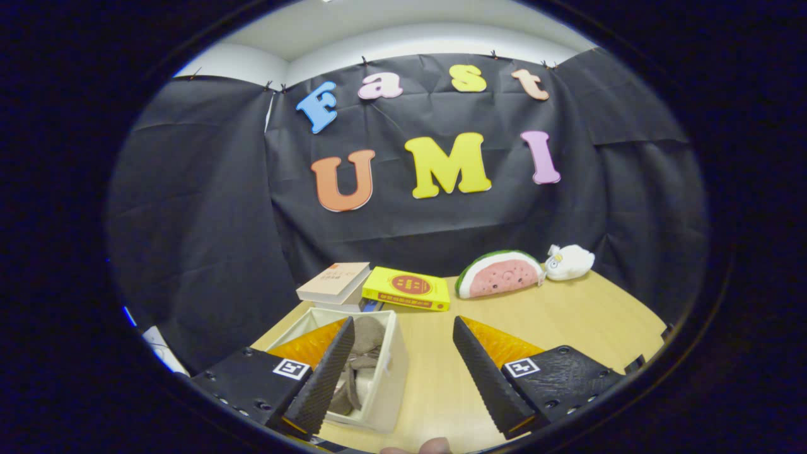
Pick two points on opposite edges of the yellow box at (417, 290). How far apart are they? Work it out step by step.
Physical size ≈ 25.8 cm
Opposite edges: (365, 281), (449, 296)
Size in pixels = √((449 − 365)² + (296 − 281)²) = 85 px
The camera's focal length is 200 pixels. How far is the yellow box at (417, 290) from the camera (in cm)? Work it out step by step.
Distance = focal length × physical size / size in pixels = 200 × 25.8 / 85 = 60.7 cm
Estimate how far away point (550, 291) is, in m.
0.519
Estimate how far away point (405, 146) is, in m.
0.846
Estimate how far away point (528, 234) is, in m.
0.858
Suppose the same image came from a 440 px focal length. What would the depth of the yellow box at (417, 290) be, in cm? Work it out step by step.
Distance = focal length × physical size / size in pixels = 440 × 25.8 / 85 = 133.6 cm
